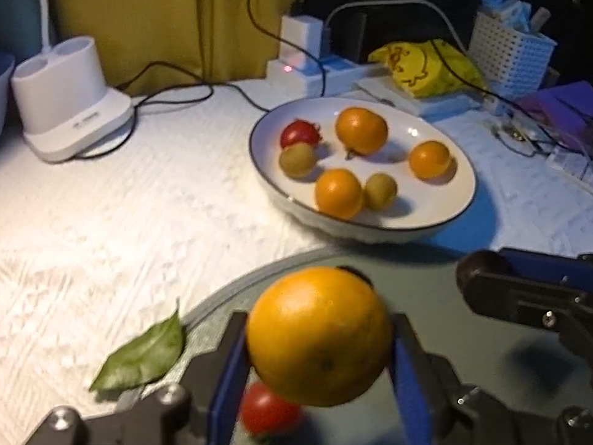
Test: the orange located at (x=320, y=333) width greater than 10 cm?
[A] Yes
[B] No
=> B
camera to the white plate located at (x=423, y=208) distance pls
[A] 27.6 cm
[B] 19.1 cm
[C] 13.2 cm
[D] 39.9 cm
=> A
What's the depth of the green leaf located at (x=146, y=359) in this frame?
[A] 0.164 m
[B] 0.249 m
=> A
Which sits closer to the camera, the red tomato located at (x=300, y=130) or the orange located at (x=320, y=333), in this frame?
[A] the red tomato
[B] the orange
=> B
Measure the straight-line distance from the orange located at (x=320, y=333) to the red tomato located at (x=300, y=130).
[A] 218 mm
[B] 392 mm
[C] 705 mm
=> A
